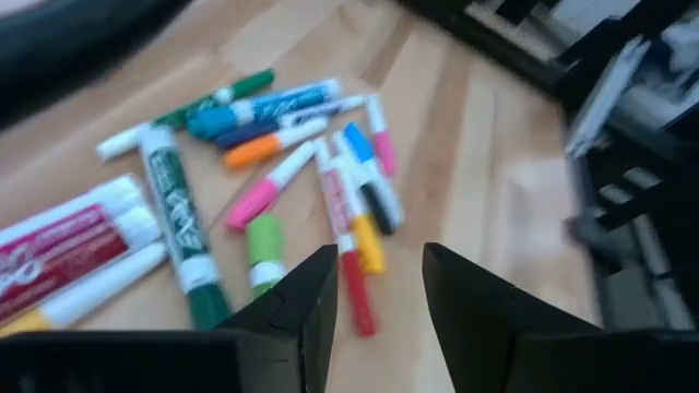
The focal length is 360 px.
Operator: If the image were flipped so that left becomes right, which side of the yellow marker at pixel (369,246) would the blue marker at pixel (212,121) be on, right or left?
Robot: right
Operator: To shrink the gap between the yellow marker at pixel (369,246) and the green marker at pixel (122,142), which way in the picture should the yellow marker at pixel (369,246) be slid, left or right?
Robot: left
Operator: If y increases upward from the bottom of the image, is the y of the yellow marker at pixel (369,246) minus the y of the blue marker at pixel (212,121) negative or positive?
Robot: negative
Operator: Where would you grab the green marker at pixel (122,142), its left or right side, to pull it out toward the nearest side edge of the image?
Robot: left
